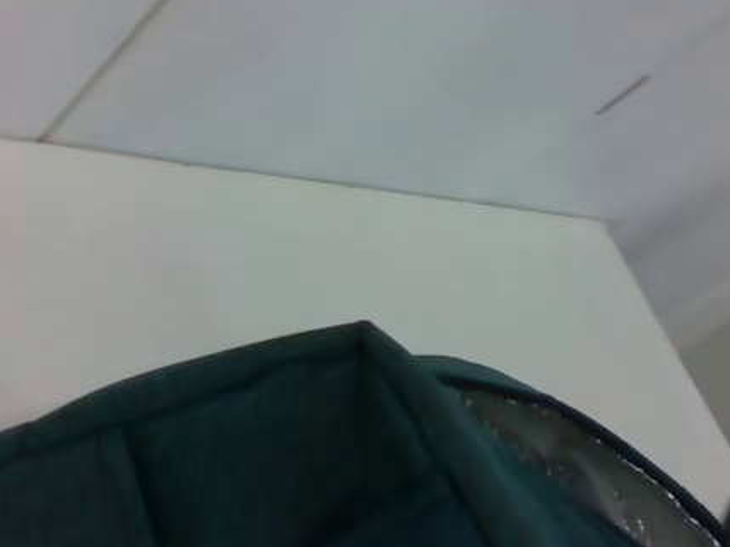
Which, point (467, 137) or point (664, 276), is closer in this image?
point (467, 137)

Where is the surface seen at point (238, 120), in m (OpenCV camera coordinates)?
(-0.064, -0.078, 0.530)

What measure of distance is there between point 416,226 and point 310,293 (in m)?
0.144

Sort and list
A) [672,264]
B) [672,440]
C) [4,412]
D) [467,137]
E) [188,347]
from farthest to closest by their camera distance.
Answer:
[672,264] > [672,440] > [467,137] > [188,347] > [4,412]

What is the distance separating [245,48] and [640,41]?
266 mm

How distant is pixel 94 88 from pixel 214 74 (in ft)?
0.185

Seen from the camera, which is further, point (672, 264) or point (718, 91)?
point (672, 264)

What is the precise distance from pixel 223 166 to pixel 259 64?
3.50 inches

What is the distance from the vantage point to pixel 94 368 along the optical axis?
433mm

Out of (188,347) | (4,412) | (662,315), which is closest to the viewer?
(4,412)

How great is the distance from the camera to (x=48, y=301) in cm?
43.5

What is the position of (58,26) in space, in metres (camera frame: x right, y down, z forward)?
(-0.120, -0.097, 0.414)

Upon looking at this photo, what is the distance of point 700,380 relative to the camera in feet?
5.157

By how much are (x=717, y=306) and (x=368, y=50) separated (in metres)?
1.038

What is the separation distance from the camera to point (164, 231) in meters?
0.510

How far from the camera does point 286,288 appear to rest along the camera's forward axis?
558 millimetres

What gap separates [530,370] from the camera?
27.80 inches

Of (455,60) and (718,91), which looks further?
(718,91)

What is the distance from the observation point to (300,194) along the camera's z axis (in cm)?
61.3

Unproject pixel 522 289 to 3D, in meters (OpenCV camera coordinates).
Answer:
(0.114, 0.012, 0.756)

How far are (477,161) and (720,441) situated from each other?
354 millimetres

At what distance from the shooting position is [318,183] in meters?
0.632

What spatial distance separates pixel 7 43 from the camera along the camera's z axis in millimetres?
412
